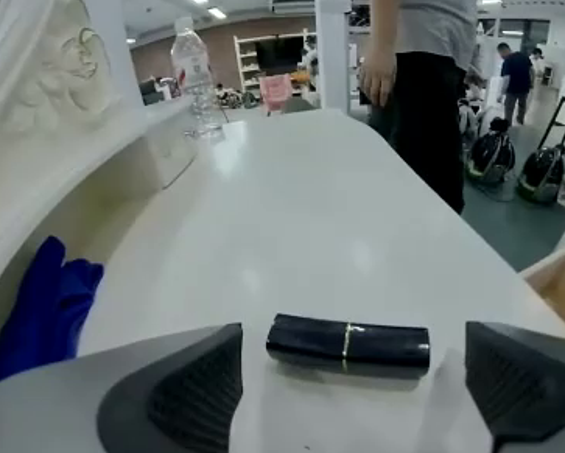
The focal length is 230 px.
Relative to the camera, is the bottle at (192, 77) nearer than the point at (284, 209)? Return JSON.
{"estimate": false}
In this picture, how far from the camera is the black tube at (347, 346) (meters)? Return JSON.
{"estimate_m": 0.09}
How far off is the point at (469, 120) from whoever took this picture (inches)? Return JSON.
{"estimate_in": 76}
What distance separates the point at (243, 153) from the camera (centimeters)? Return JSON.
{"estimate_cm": 36}
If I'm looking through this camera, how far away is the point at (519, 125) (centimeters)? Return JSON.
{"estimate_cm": 205}
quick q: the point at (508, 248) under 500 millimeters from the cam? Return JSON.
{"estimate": false}
